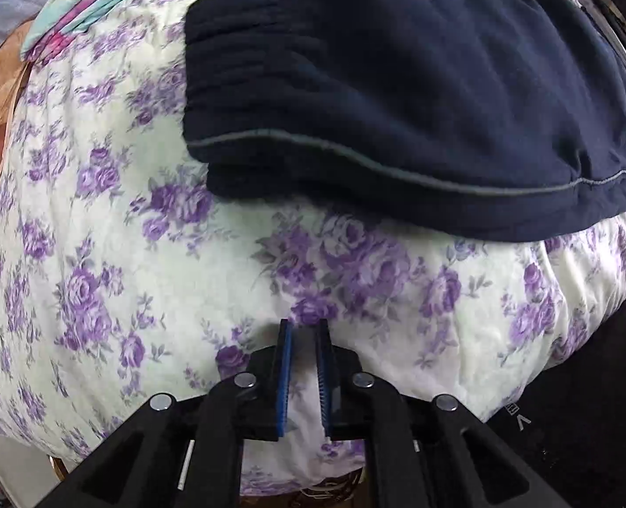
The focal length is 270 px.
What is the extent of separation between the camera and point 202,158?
9.6cm

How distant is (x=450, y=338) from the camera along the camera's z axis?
0.356ft

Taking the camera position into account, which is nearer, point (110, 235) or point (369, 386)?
point (369, 386)

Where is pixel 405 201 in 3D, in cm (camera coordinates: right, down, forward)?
(3.6, -2.0, 9.9)

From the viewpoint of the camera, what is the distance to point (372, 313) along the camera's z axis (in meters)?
0.113

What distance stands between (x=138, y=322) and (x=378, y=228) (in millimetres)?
131

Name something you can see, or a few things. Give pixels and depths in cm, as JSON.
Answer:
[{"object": "purple-flowered cover", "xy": [130, 259], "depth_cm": 12.6}]

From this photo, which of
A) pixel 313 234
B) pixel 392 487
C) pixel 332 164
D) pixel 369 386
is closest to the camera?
pixel 392 487

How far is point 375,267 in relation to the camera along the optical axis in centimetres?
11.6

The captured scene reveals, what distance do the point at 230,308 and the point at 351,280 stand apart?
0.056 meters

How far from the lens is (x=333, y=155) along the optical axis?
0.092m

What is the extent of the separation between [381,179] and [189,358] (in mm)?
117

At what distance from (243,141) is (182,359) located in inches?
4.10

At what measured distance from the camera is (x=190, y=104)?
9.2 centimetres

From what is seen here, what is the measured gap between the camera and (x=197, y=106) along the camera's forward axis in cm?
9.1

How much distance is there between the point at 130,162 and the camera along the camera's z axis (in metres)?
0.138

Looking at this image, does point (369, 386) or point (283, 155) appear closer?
point (369, 386)

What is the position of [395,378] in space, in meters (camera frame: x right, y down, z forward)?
(0.037, 0.055, 0.108)
